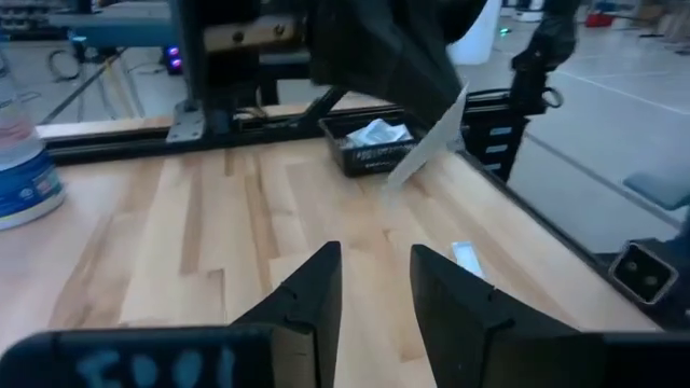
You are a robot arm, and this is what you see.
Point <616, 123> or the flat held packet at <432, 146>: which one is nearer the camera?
the flat held packet at <432, 146>
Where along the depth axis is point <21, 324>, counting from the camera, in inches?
approx. 11.5 inches
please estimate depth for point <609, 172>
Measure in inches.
approx. 82.1 inches
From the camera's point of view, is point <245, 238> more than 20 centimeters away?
yes
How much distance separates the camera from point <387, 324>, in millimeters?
approx. 298 millimeters
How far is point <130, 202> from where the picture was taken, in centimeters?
approx. 44.0 centimeters
